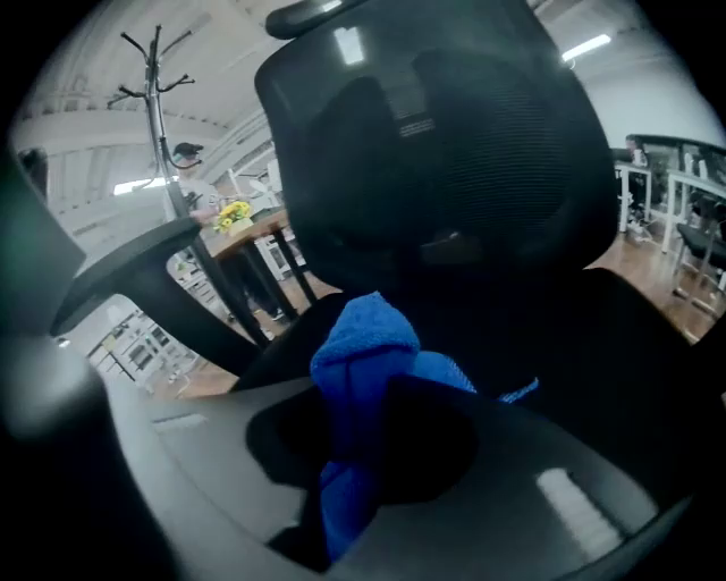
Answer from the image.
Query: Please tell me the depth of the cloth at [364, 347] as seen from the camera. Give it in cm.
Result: 7.8 cm
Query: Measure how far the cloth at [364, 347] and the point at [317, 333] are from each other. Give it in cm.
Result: 18.2 cm
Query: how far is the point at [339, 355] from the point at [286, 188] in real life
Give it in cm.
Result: 25.2 cm
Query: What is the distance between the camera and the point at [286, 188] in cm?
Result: 22.1 cm
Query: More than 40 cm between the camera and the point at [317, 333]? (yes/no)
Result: No
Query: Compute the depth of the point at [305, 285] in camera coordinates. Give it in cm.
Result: 128.8 cm
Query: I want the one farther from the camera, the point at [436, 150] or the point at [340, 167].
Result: The point at [340, 167]
